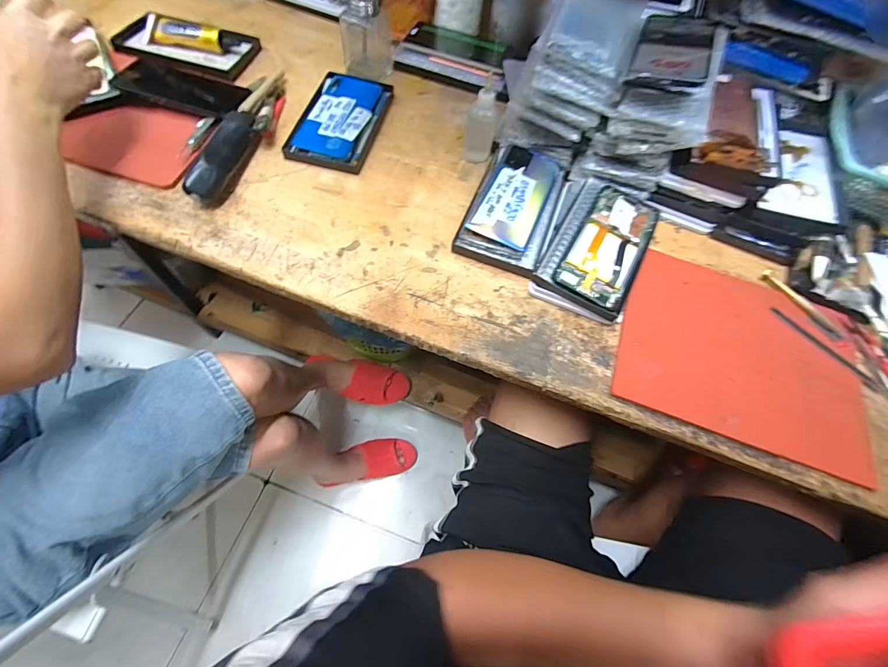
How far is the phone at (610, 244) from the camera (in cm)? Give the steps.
Edge pixels: (638, 199), (581, 299)
Actual span across the line of sight: about 13.0 cm
Apparent span = sqrt((638 - 581)^2 + (299 - 199)^2) = 115 px
Focal length: about 400 px
Depth = focal length * actual span / apparent span = 400 * 13.0 / 115 = 45.2 cm
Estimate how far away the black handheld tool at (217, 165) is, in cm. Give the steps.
Edge pixels: (252, 113), (196, 200)
Actual span across the line of sight: about 12.4 cm
Apparent span = sqrt((252 - 196)^2 + (200 - 113)^2) = 103 px
Depth = focal length * actual span / apparent span = 400 * 12.4 / 103 = 48.2 cm
